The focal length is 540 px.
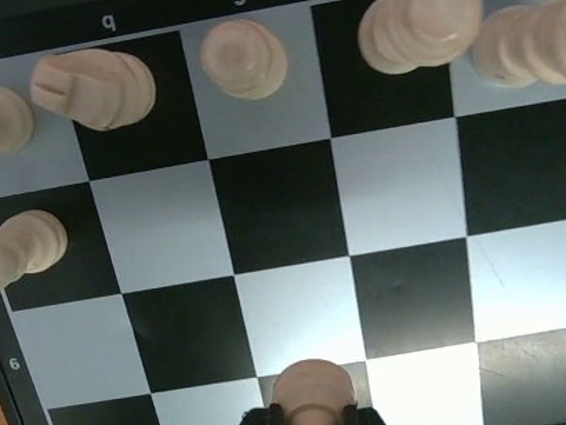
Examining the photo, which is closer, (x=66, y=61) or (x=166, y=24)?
(x=66, y=61)

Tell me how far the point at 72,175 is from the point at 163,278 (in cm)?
3.5

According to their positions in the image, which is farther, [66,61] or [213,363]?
[213,363]

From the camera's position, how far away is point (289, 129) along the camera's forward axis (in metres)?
0.137

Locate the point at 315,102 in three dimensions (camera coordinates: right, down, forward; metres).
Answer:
(0.008, -0.027, 0.135)

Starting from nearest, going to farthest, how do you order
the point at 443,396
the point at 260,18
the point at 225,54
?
the point at 225,54 → the point at 260,18 → the point at 443,396

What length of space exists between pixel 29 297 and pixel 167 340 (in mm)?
39

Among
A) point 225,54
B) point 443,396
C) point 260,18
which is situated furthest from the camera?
point 443,396

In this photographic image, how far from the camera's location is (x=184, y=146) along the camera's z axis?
0.456 feet

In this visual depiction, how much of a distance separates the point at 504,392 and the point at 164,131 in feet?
0.391

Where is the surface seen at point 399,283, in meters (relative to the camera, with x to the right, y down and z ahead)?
(0.032, 0.019, 0.145)

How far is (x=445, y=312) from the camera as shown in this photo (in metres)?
0.146

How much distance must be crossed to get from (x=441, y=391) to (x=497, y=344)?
21 mm

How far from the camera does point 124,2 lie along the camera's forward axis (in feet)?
0.432

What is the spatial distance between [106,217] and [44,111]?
3.0cm

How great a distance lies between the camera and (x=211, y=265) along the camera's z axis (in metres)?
0.146

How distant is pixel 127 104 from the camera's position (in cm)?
11.4

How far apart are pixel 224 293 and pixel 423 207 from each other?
5.8 cm

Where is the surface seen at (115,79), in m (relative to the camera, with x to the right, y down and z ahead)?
(-0.032, -0.026, 0.108)

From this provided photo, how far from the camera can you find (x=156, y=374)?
0.504 ft

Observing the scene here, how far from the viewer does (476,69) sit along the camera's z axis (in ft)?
0.429

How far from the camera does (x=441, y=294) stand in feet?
0.475
